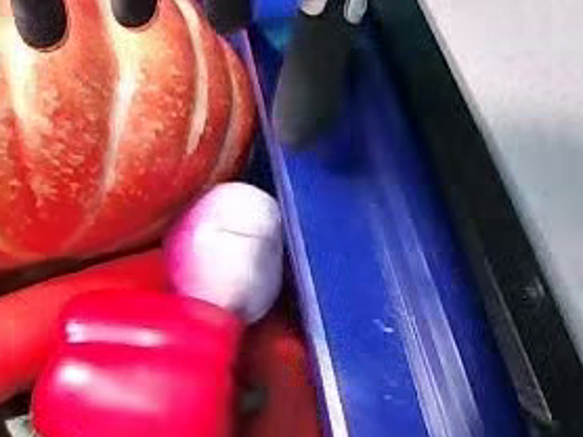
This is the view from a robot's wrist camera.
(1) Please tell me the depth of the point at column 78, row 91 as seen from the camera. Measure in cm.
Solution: Approximately 25 centimetres.
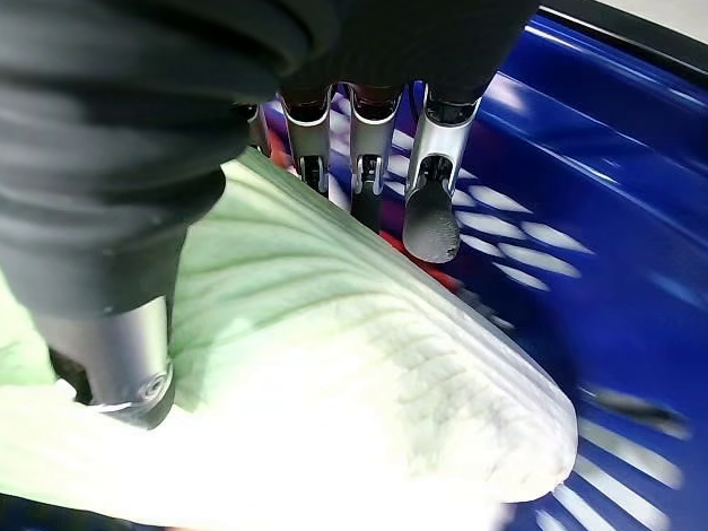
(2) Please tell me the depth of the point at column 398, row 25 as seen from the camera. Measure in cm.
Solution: Approximately 7 centimetres.
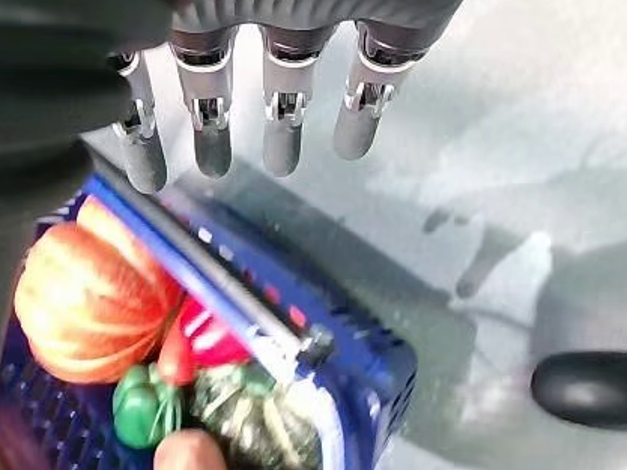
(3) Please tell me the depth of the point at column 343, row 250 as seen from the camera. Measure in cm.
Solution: Approximately 67 centimetres.
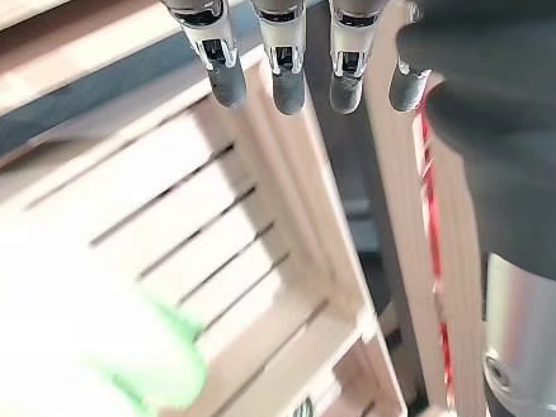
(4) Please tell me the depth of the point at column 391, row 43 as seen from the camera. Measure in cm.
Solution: Approximately 32 centimetres.
